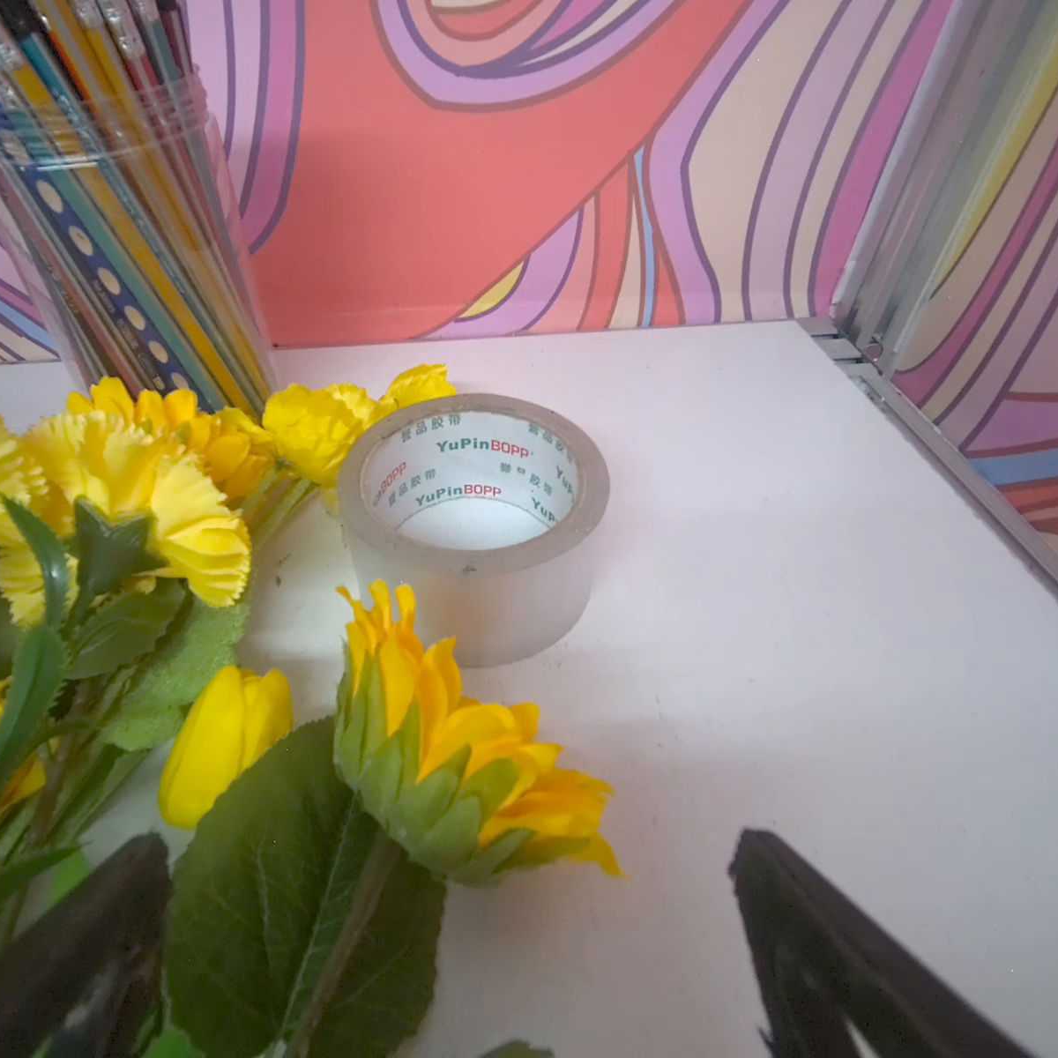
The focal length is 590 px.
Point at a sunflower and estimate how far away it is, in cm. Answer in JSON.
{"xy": [463, 750], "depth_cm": 12.6}
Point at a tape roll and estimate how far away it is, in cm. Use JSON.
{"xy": [472, 523], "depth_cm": 26.1}
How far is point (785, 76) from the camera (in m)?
0.32
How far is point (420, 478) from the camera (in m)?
0.26
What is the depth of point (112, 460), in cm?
16.4
